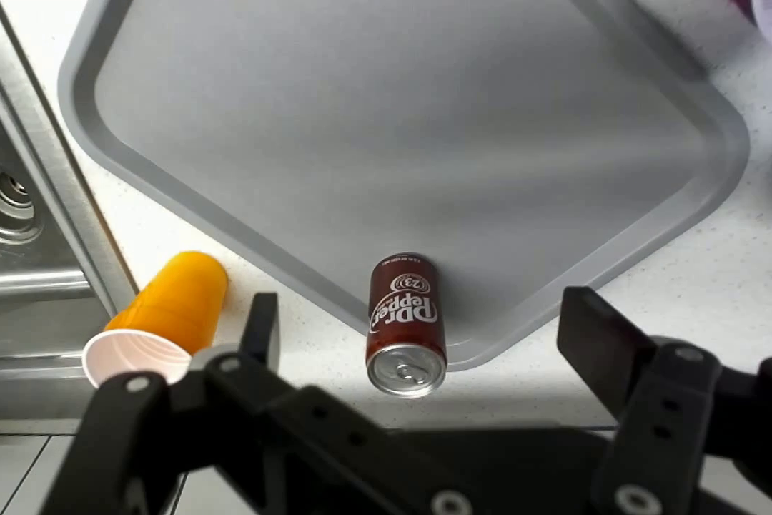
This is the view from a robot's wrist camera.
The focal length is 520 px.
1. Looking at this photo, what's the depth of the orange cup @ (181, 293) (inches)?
15.8 in.
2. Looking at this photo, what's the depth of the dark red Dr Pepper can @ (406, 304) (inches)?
14.7 in.
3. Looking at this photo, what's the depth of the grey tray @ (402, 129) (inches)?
14.5 in.
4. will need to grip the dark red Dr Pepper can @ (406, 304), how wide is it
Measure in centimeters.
5.3 cm.
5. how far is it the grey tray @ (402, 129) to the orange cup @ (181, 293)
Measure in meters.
0.206 m.
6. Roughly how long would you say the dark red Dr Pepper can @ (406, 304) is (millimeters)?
114 mm.
